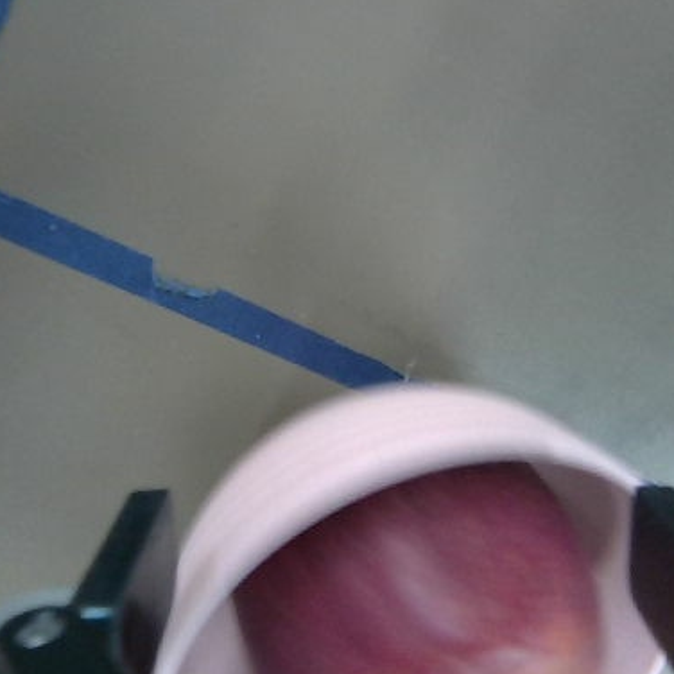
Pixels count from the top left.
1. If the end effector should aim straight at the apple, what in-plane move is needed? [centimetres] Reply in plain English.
Move 0.6 centimetres right and 2.4 centimetres down to align with the apple.
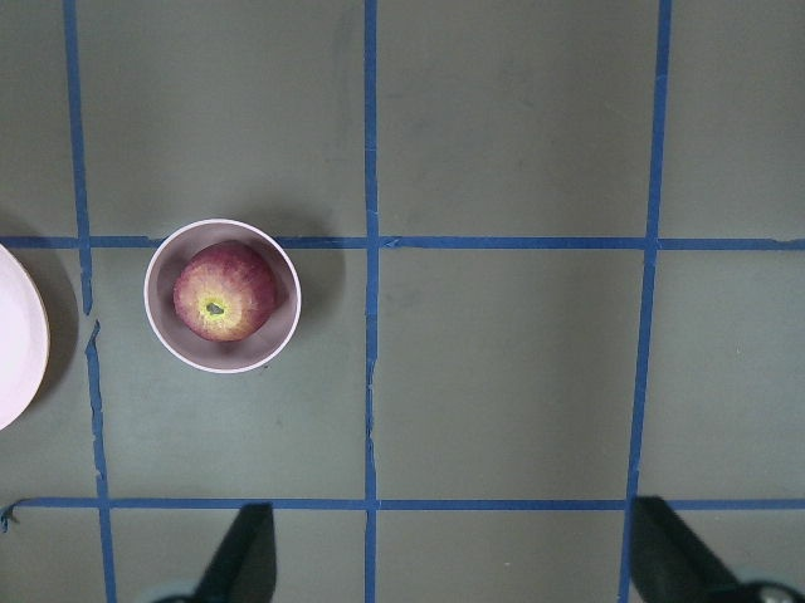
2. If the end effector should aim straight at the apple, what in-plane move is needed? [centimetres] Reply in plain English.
Move 15.2 centimetres left and 3.8 centimetres up to align with the apple.
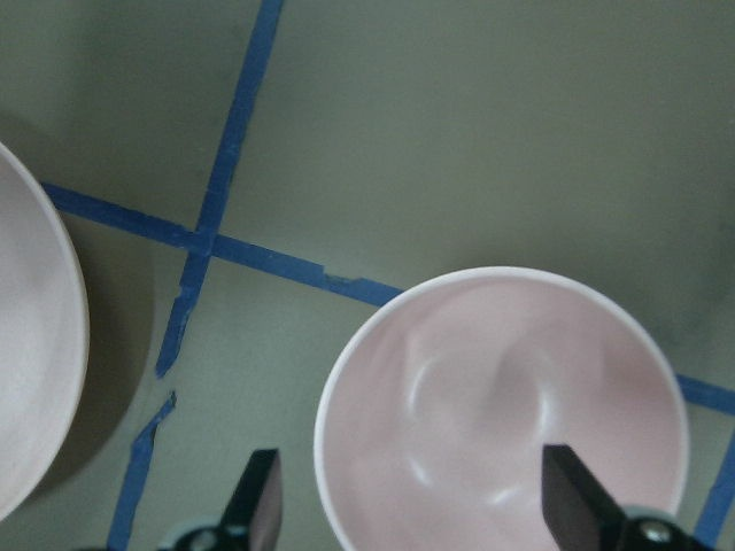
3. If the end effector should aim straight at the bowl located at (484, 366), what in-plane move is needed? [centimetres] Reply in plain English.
Move 3.6 centimetres right and 1.3 centimetres up to align with the bowl located at (484, 366).
